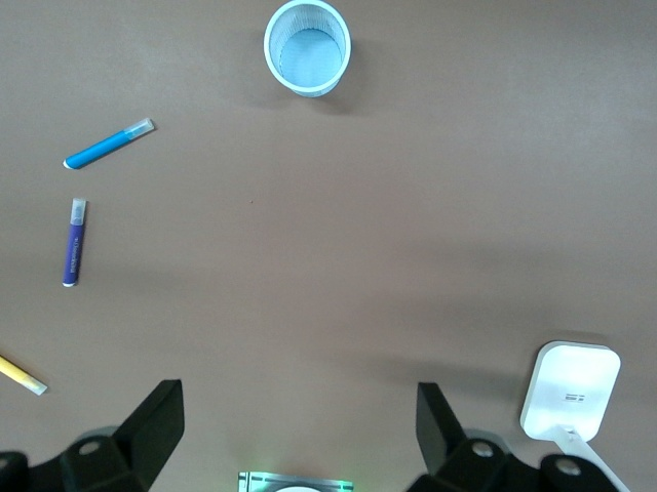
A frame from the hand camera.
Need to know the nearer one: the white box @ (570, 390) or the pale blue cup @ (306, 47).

pale blue cup

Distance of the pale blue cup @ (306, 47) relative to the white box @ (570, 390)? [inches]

24.5

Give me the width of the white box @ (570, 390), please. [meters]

0.129

